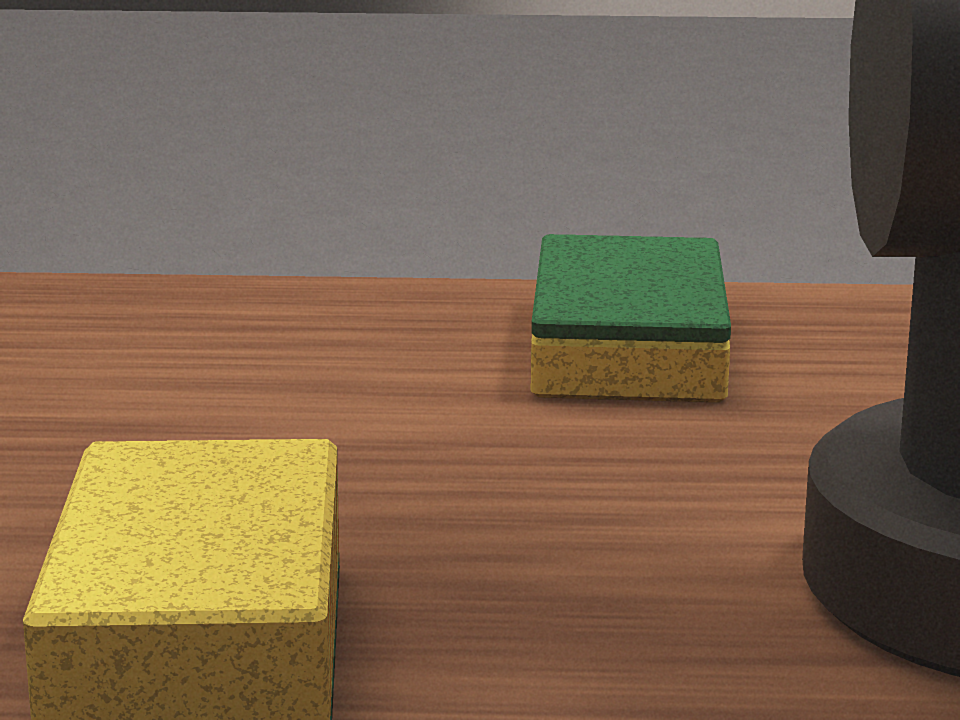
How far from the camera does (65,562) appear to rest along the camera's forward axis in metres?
0.435

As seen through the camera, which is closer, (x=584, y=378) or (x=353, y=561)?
(x=353, y=561)

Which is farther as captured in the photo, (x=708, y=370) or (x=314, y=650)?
(x=708, y=370)

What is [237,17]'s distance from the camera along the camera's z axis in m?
4.876

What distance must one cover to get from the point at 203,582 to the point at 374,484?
0.141 metres

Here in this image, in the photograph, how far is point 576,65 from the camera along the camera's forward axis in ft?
14.342

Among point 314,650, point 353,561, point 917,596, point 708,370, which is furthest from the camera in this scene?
point 708,370

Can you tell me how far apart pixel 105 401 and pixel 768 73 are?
3.803 m

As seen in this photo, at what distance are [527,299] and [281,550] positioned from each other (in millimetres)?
290

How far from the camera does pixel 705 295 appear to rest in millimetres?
641

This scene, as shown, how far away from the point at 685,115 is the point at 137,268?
4.423 ft

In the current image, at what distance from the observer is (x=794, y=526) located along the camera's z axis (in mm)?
540

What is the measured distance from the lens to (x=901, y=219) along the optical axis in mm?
439

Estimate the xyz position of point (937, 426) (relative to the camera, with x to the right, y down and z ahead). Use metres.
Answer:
(0.107, 0.016, 0.472)

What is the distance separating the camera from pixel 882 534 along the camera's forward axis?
0.462 metres

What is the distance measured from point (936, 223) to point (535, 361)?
0.664 feet

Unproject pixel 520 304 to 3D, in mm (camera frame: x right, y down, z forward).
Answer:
(14, -20, 713)

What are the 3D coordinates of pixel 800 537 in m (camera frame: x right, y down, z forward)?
(0.084, 0.047, 0.533)

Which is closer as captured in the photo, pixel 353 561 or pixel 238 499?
pixel 238 499

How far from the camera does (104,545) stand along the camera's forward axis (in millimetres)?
443

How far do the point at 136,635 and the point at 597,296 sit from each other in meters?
0.261

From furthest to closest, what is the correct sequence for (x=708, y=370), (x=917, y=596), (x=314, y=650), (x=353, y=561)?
(x=708, y=370) > (x=353, y=561) > (x=917, y=596) > (x=314, y=650)

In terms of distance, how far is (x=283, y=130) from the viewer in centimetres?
380.7
